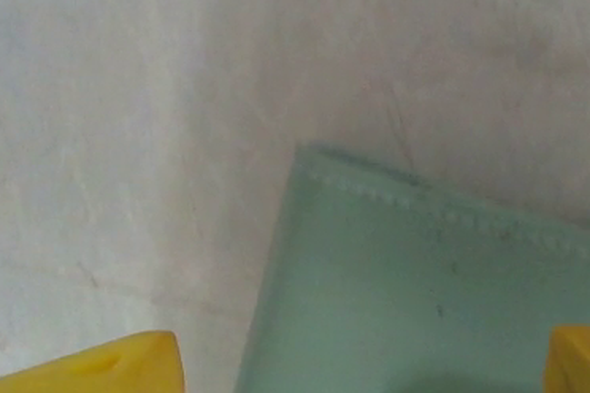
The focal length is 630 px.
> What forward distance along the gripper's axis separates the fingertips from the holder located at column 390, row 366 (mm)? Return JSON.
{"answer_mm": 19}
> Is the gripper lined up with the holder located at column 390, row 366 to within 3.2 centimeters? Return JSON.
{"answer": true}
